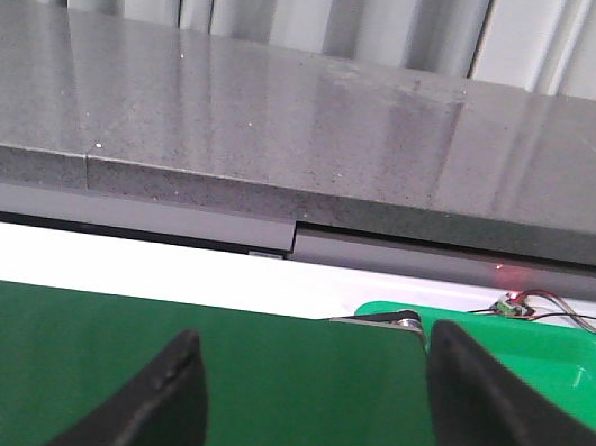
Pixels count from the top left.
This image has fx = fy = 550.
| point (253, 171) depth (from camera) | 59.5 cm. |
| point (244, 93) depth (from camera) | 80.5 cm. |
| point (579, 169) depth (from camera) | 76.5 cm. |
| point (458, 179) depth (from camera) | 66.4 cm. |
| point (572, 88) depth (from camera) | 112.2 cm. |
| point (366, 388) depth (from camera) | 39.0 cm. |
